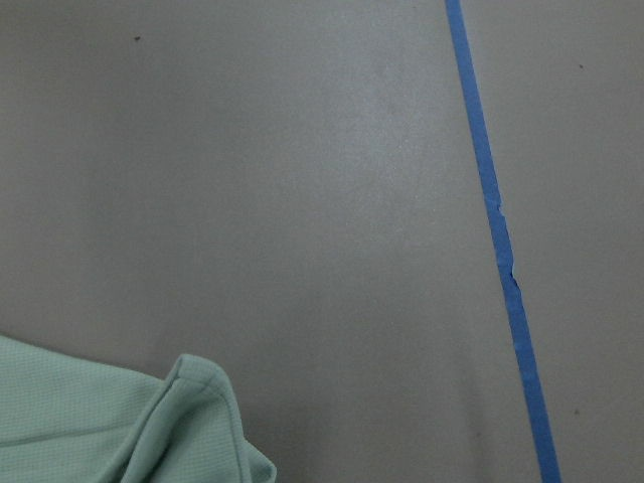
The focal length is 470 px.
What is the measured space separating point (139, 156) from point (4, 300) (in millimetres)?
115

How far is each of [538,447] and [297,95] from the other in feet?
0.826

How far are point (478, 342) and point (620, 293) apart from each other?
0.293 ft

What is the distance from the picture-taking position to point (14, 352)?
0.263 metres

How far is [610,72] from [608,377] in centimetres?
19.6

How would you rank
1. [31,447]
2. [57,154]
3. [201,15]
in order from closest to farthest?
[31,447], [57,154], [201,15]

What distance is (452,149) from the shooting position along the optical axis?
0.964 feet

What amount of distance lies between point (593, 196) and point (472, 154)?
0.253 feet

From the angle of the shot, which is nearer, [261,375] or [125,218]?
[261,375]

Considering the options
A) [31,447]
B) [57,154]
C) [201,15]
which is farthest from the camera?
[201,15]

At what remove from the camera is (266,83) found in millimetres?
307

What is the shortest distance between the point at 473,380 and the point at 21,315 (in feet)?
0.857

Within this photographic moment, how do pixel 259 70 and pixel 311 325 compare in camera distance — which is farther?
pixel 259 70

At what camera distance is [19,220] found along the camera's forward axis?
0.932ft

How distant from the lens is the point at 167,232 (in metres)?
0.282

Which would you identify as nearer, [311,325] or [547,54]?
[311,325]

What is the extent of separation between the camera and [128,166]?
0.293 metres

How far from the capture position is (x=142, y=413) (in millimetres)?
248

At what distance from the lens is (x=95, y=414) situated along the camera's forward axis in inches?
10.04

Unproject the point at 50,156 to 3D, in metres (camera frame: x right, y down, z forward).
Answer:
(-0.173, -0.053, 0.295)

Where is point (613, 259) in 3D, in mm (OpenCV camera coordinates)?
(172, 11, 275)

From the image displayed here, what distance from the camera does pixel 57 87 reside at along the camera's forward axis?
1.009 ft

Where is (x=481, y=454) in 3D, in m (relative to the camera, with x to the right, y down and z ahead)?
(0.085, 0.115, 0.249)
